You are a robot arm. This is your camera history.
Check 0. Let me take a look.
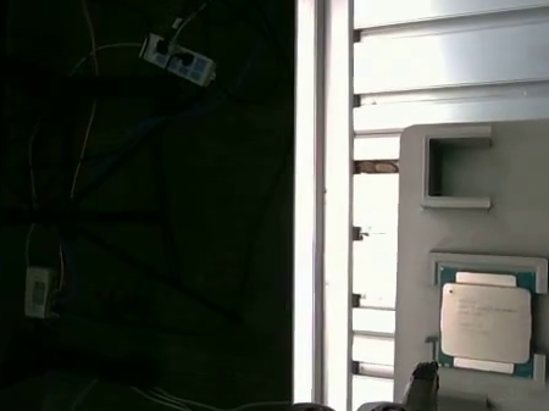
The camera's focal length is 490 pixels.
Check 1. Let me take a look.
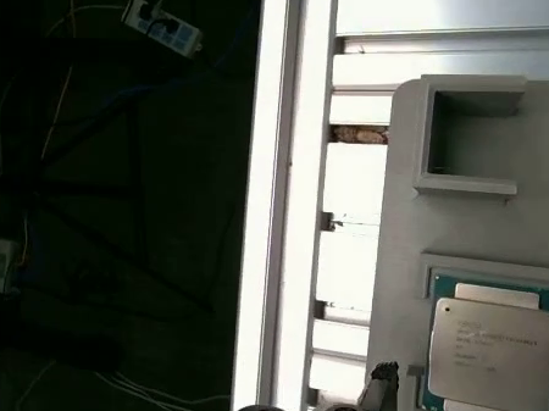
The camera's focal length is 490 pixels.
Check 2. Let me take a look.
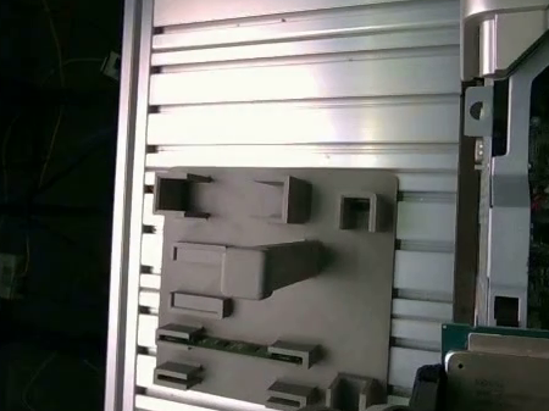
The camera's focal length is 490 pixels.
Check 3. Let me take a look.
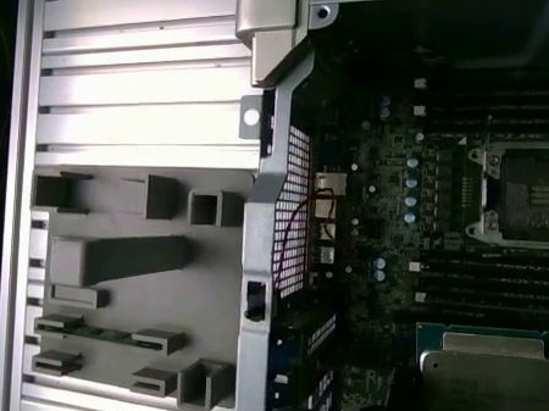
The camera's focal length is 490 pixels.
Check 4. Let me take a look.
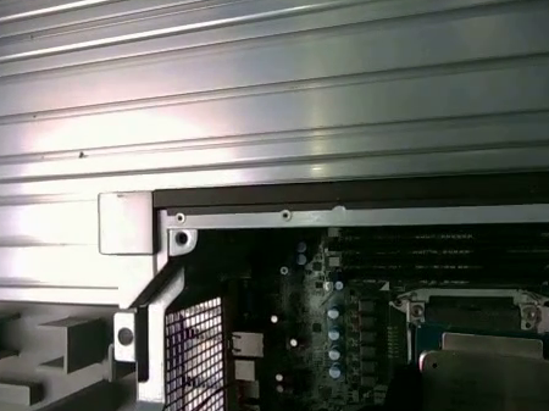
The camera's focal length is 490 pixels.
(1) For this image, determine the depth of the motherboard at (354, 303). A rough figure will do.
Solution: 299 millimetres or so.
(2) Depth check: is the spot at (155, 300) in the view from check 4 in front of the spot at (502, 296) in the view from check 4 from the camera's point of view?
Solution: Yes
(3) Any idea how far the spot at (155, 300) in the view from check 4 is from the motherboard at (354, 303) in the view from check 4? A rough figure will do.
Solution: My estimate is 133 millimetres.
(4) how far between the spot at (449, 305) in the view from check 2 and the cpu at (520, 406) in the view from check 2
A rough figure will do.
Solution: The distance is about 190 millimetres.
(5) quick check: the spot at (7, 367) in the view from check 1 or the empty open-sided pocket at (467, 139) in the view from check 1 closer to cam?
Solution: The empty open-sided pocket at (467, 139) in the view from check 1, I think.
